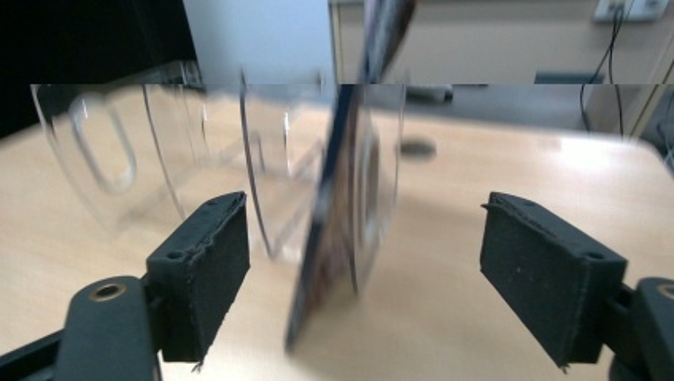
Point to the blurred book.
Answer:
(337, 230)

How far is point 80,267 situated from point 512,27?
1429mm

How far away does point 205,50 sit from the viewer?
174.6 cm

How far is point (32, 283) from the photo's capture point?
11.96 inches

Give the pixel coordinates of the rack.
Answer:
(159, 159)

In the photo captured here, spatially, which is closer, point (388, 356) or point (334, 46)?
point (388, 356)

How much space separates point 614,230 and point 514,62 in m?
1.200

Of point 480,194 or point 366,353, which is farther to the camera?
point 480,194

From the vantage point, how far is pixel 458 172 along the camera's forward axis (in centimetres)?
39.9

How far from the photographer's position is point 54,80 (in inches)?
52.48

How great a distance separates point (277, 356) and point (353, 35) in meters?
1.434

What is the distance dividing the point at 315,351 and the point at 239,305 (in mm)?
73

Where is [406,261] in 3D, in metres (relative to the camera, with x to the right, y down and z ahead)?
(0.059, 0.060, 0.293)

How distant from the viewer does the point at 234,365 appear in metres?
0.228

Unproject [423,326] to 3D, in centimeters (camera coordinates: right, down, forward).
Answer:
(6.1, 9.6, 24.1)

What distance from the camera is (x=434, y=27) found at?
4.364ft

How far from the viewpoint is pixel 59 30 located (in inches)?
51.17

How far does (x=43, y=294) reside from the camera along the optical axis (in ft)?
0.957

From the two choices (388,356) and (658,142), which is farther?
(658,142)
